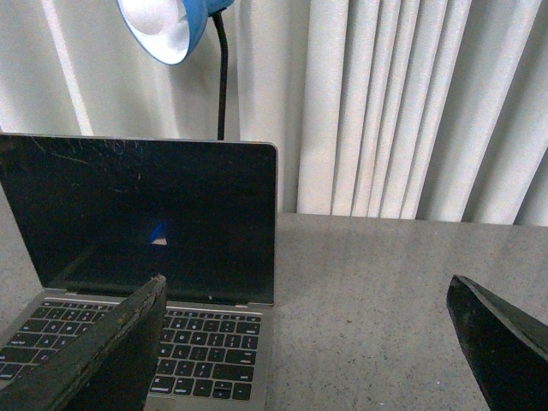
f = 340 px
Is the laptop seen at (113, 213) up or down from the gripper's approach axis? down
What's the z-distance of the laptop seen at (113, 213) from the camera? 37.2 centimetres
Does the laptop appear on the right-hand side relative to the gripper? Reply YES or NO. NO
